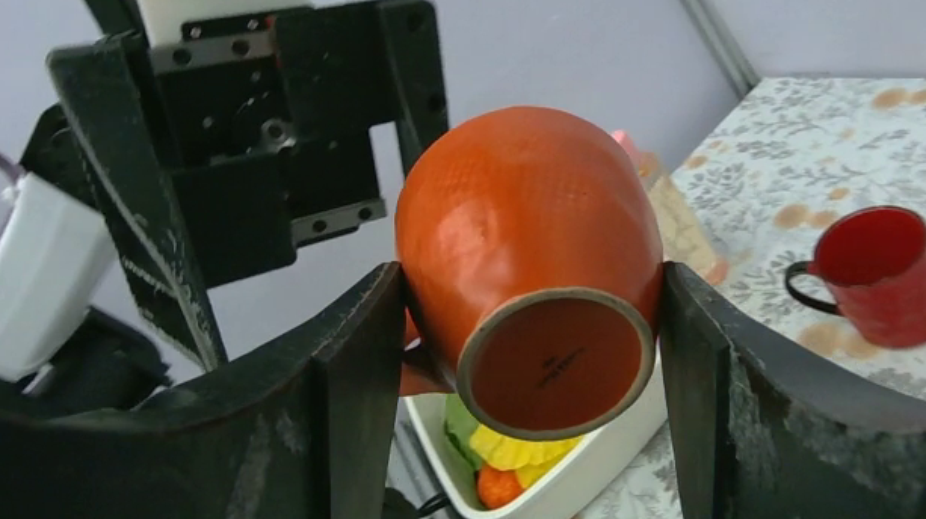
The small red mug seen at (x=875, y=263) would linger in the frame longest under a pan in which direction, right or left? right
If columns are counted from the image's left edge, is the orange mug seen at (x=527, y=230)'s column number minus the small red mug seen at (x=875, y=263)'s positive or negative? negative
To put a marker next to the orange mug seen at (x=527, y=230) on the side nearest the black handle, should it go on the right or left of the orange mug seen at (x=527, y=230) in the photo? right
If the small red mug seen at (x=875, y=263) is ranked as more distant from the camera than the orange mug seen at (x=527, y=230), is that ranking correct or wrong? correct
